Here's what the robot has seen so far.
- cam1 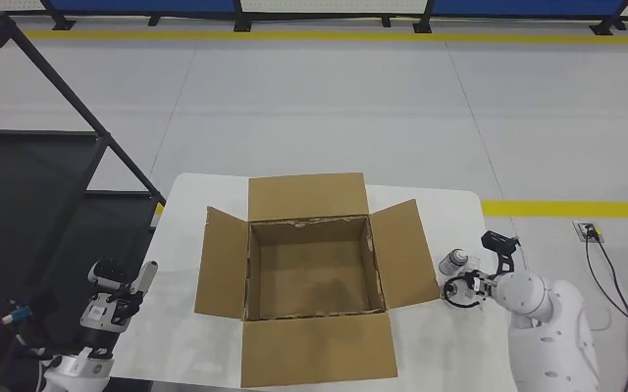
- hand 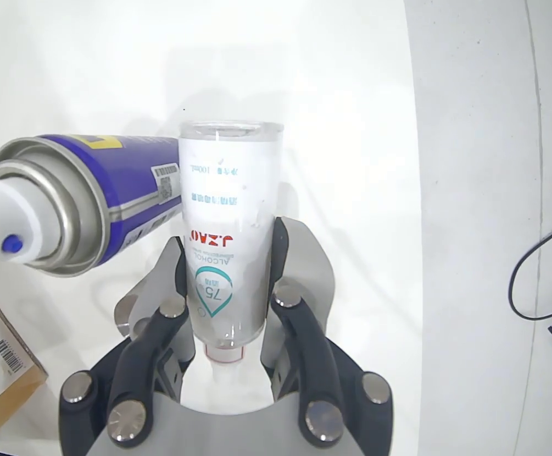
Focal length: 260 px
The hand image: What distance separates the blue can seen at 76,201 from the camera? Approx. 6.7 cm
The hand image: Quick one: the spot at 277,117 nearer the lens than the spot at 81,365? Yes
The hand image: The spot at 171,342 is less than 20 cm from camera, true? Yes
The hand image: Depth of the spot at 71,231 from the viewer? Approx. 6.8 cm
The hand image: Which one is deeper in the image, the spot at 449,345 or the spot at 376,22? The spot at 449,345
